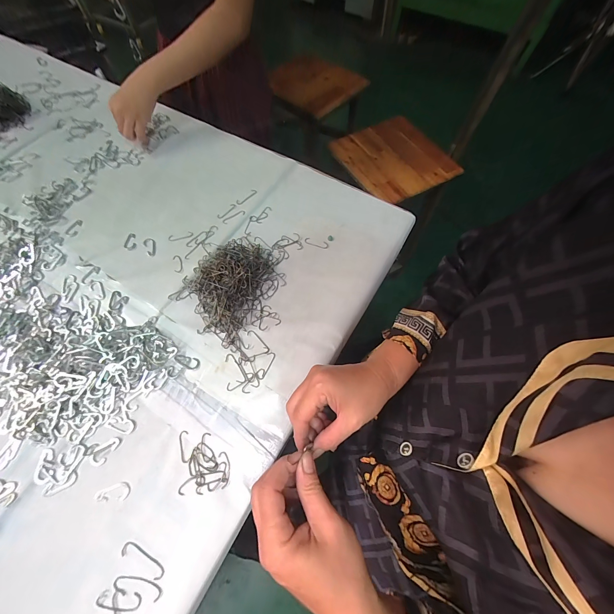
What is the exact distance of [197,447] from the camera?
13.53 inches

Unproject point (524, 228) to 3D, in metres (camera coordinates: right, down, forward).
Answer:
(0.186, -0.067, 0.235)

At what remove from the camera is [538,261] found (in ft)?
0.618

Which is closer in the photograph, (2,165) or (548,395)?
(548,395)

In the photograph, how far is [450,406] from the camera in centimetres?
24.0

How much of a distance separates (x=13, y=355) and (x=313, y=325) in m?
0.420

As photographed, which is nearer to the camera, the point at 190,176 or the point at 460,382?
the point at 460,382

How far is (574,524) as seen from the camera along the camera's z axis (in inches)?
6.37

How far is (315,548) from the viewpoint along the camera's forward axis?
198 mm

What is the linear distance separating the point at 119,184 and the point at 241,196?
241 mm

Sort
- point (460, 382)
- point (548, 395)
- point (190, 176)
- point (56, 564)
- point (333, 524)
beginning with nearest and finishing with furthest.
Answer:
point (548, 395) → point (333, 524) → point (460, 382) → point (56, 564) → point (190, 176)

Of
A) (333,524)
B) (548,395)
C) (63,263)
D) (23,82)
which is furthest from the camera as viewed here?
(23,82)

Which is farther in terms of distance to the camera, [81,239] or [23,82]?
[23,82]

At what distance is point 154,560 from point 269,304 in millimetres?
329

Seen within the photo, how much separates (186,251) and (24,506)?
1.244 ft

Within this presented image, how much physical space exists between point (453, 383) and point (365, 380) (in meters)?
0.077

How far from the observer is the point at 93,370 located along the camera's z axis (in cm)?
36.9

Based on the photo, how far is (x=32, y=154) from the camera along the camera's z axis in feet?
1.817

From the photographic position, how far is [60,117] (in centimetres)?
60.8

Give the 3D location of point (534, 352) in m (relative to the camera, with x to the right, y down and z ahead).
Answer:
(0.160, 0.032, 0.194)

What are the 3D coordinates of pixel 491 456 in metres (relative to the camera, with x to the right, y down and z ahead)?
(0.130, 0.105, 0.193)

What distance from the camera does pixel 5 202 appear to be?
50.4 centimetres

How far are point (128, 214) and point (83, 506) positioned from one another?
444 millimetres
